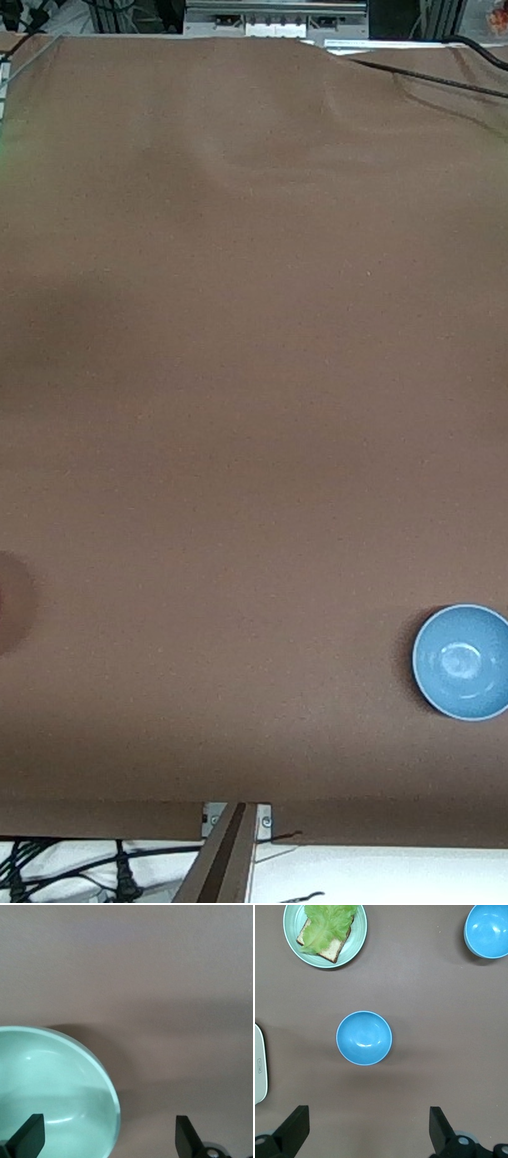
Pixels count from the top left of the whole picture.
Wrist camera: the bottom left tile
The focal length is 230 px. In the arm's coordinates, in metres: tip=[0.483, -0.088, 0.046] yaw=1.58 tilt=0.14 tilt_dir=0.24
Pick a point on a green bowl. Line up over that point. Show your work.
Green bowl: pixel (21, 1090)
Spot straight below the gripper: (112, 1110)
Error right in the picture ≈ -0.082 m
Error up in the picture ≈ 0.004 m
Picture right, in the arm's axes = (cos(yaw), sin(yaw)) = (cos(1.58), sin(1.58)) = (-0.009, 1.000)
Picture up, in the arm's axes = (-sin(yaw), cos(yaw)) = (-1.000, -0.009)
Move = error right * picture right + error up * picture up = -0.082 * (-0.009, 1.000) + 0.004 * (-1.000, -0.009) = (-0.003, -0.082) m
Target = tip + move = (0.483, -0.088) + (-0.003, -0.082) = (0.480, -0.170) m
Length of the move = sqrt((-0.003)^2 + (-0.082)^2) = 0.082 m
Lined up before moving (within 0.02 m)? 0.082 >= 0.02, so no
